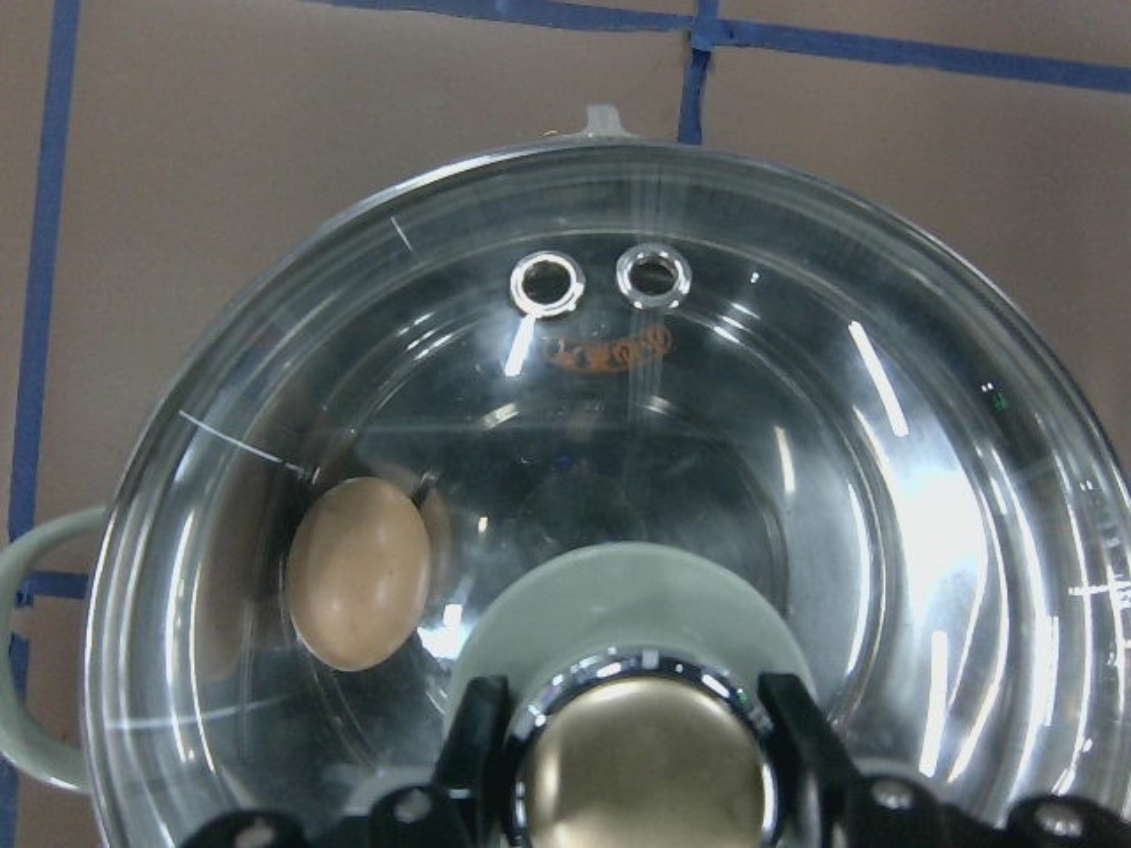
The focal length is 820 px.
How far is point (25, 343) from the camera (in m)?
0.32
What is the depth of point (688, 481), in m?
0.28
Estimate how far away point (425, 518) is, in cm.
26.0
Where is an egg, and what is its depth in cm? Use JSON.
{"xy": [361, 573], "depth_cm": 24.4}
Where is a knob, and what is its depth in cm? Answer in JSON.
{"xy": [637, 779], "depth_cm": 12.5}
